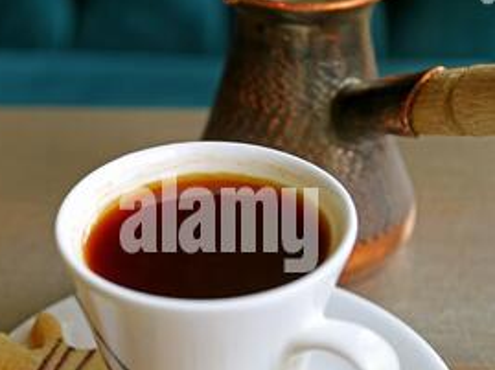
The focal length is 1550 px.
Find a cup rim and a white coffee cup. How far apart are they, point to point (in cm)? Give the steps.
Cup rim: at (203, 302), depth ~ 39.3 cm
White coffee cup: at (225, 341), depth ~ 40.0 cm
Gap across the image ~ 1.2 cm
Depth gap = 40.0 - 39.3 = 0.7 cm
Straight-line distance = sqrt(gap across the image**2 + depth gap**2) = sqrt(1.2**2 + 0.7**2) = 1.4 cm
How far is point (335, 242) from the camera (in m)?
0.425
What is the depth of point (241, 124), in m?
0.543
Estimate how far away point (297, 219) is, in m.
0.446
